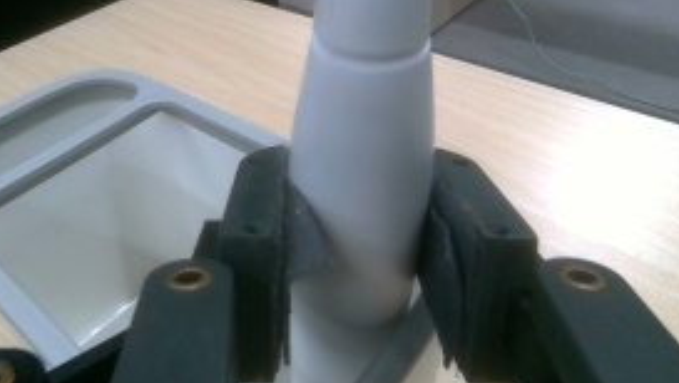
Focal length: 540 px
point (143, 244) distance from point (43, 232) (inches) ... 2.5
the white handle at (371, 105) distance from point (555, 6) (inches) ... 75.8
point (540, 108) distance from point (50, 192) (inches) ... 11.7
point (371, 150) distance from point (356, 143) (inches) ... 0.1
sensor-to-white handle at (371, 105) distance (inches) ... 3.1
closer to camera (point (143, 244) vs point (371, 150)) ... point (371, 150)
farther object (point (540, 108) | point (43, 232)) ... point (540, 108)
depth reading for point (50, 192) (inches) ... 6.1
